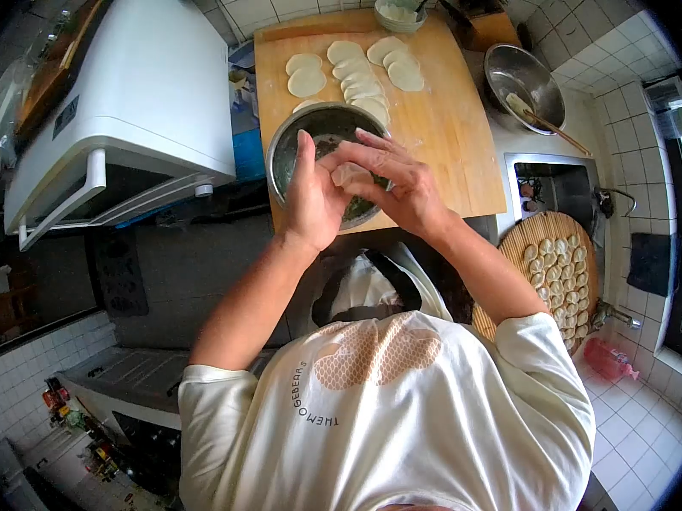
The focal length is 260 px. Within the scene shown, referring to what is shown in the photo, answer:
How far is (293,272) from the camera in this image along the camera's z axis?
0.270 m

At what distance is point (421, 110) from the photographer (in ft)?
1.519

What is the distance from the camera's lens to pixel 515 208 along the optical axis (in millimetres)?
555

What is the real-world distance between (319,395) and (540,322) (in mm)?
282

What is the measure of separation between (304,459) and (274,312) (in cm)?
16.4

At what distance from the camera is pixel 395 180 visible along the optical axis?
256 millimetres

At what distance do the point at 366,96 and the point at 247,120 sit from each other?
26.7 centimetres

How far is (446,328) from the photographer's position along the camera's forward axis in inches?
10.63

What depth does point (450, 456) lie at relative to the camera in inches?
5.92

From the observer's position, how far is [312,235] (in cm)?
26.0

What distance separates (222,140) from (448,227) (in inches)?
16.29

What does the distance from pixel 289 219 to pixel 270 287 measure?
0.240 ft

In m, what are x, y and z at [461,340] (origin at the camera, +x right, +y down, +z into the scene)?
(0.131, 0.090, 0.251)

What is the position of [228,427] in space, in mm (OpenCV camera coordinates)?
(-108, 167, 197)

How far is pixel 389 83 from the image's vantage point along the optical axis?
45.3cm

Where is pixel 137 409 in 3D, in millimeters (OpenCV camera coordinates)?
(-980, 739, 816)

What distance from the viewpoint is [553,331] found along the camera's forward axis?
0.242m

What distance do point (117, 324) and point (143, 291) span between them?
0.542 meters
